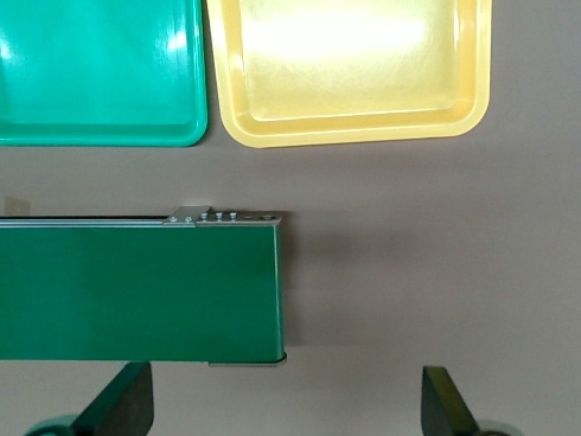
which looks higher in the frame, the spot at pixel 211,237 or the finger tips The spot at pixel 211,237 is higher in the frame.
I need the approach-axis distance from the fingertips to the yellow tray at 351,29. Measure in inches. Around 12.5 in to go.
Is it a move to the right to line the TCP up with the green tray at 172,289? No.
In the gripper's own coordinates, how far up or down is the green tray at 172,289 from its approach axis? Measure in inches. It's 2.2 in down in the gripper's frame.
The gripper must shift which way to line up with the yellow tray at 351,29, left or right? My answer: right.
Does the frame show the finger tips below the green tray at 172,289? Yes.
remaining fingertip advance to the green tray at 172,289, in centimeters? Estimated 29.4 cm.
